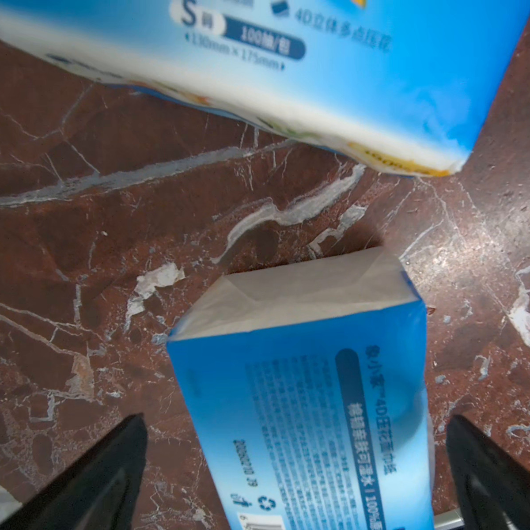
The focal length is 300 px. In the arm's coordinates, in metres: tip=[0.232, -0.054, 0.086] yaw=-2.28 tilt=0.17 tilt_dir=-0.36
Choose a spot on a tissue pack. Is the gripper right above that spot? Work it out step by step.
Tissue pack: at (303, 389)
Where the gripper would land: (301, 414)
Offset right in the image ~ 0.000 m
Offset up in the image ~ 0.009 m
Image right, in the arm's axes = (cos(yaw), sin(yaw)) = (cos(-2.28), sin(-2.28)) = (-0.651, -0.759)
Image up, in the arm's axes = (-sin(yaw), cos(yaw)) = (0.759, -0.651)
Move = offset right * image right + offset up * image up = 0.000 * (-0.651, -0.759) + 0.009 * (0.759, -0.651) = (0.007, -0.006) m
Target = tip + move = (0.232, -0.054) + (0.007, -0.006) = (0.239, -0.060) m
Length of the move = sqrt(0.007**2 + (-0.006)**2) = 0.009 m
Lined up (within 0.02 m)? 0.009 < 0.02, so yes
